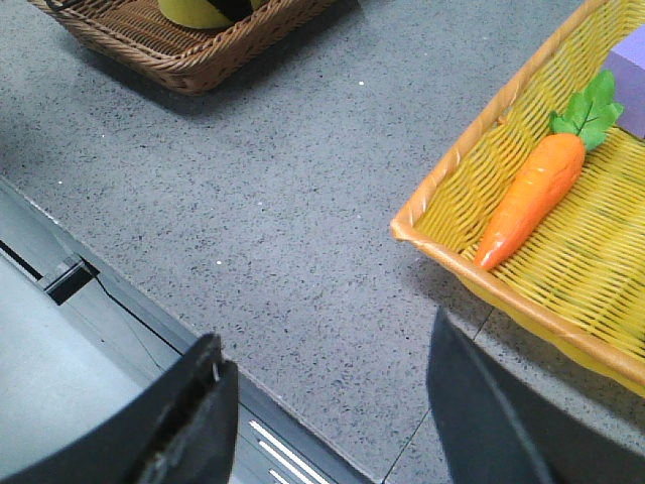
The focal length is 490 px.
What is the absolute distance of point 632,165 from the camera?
410 millimetres

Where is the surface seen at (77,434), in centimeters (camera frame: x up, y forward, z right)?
(-44.0, 108.2, -52.4)

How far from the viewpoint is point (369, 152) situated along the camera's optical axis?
1.425 ft

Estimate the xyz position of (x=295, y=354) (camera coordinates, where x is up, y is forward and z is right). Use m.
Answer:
(-0.081, 0.323, -0.015)

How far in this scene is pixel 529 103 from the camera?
402 millimetres

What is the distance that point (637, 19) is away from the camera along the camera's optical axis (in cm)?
46.0

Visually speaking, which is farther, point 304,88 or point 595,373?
point 304,88

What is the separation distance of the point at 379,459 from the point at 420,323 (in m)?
0.091

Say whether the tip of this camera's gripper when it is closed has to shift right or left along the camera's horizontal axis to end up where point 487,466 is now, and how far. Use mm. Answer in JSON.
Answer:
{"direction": "right", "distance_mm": 24}

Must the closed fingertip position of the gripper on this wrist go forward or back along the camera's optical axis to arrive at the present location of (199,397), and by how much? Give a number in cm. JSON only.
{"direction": "back", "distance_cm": 2.7}

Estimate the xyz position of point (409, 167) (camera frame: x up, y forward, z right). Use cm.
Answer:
(5.3, 42.3, 7.7)

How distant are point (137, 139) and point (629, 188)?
1.358ft

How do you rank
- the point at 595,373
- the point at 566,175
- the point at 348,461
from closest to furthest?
1. the point at 348,461
2. the point at 595,373
3. the point at 566,175

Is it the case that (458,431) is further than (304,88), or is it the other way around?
(304,88)

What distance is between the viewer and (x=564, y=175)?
362 mm

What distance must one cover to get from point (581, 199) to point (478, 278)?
0.170m

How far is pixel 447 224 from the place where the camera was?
0.336 meters

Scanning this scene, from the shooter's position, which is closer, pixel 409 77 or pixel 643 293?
pixel 643 293

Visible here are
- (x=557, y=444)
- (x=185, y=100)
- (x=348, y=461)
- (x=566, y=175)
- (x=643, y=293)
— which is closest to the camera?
(x=557, y=444)

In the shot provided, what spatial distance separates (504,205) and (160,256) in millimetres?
253

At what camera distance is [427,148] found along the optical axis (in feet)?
1.431

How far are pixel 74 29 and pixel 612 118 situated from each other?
1.535 ft

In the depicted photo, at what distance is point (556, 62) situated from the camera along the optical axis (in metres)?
0.416

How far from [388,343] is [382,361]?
13 mm

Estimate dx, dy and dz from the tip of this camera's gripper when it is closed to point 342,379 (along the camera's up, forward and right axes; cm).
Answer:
(-6.2, 19.6, 1.1)

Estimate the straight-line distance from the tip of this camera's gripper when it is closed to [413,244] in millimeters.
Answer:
184

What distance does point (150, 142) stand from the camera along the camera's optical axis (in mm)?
444
